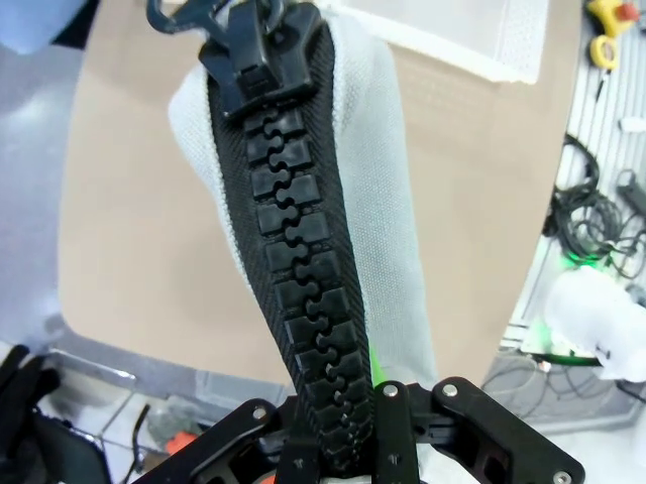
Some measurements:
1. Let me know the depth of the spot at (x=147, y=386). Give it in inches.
58.4 in from the camera.
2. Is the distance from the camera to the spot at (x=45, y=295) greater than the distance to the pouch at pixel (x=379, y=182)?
Yes
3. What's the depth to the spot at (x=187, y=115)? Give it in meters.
I'd say 0.086 m.
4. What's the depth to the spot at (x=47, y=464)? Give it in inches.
Approximately 44.1 in.
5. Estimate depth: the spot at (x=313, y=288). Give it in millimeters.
Maybe 77 mm.
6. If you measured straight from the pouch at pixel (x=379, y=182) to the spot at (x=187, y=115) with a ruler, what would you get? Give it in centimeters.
Approximately 6.0 cm.
